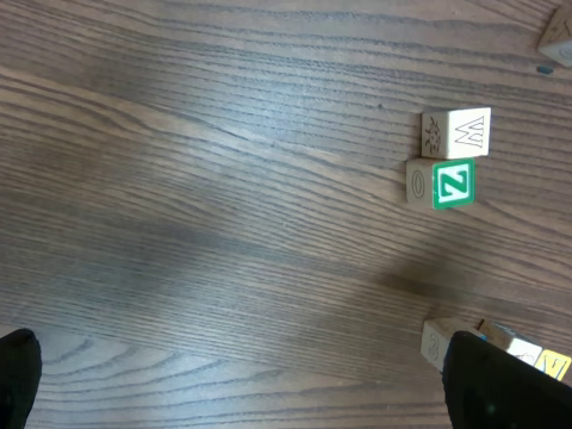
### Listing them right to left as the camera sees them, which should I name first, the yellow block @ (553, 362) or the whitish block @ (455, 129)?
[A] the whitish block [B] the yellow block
[B]

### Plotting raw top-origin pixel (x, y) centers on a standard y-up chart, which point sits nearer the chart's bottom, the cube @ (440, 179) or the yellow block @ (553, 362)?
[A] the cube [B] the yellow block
[A]

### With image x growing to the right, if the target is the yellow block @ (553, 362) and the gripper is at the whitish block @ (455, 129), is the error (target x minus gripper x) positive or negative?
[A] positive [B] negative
[A]

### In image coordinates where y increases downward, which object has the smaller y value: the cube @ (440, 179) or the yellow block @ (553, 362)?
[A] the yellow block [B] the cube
[B]

